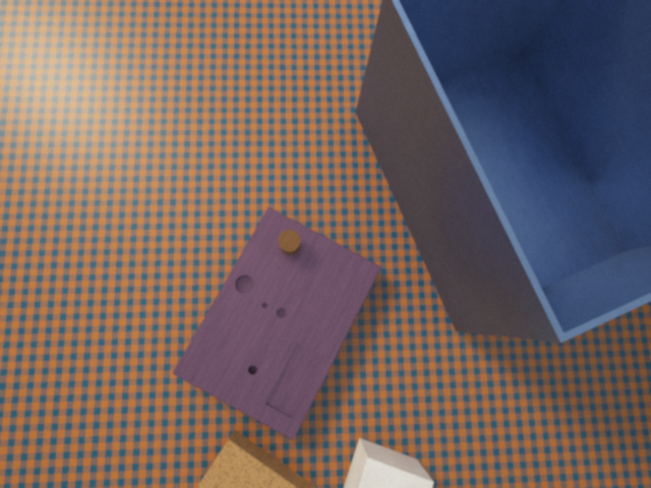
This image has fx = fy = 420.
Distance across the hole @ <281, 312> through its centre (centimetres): 0.8
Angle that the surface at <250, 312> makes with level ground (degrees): 0
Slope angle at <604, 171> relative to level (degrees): 90
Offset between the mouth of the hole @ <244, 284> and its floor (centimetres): 0.6
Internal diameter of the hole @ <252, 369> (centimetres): 0.8
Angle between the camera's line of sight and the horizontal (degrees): 80
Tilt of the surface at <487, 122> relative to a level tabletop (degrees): 0
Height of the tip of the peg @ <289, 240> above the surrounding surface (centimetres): 2.1
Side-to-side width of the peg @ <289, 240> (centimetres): 1.9
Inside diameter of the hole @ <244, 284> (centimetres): 1.6
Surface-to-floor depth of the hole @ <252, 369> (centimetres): 1.4
